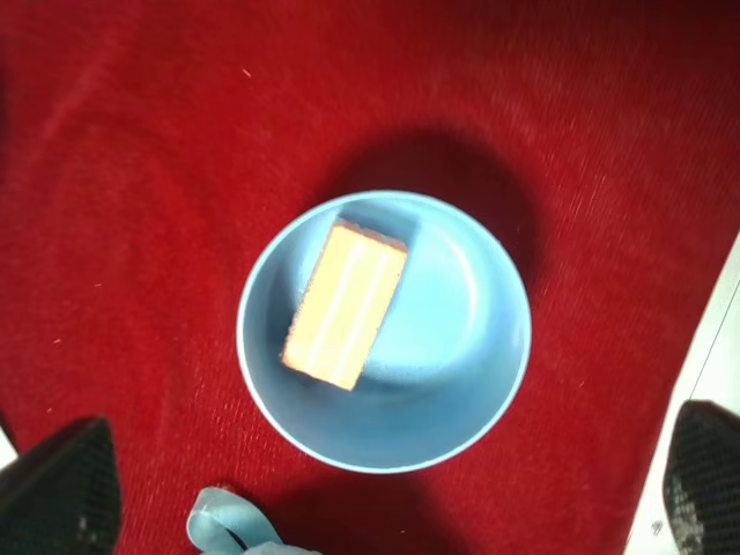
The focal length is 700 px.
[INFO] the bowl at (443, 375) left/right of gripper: Right.
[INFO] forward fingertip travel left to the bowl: 7.3 inches.
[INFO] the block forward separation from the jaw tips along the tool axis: 6.6 inches.
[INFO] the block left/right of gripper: Left.
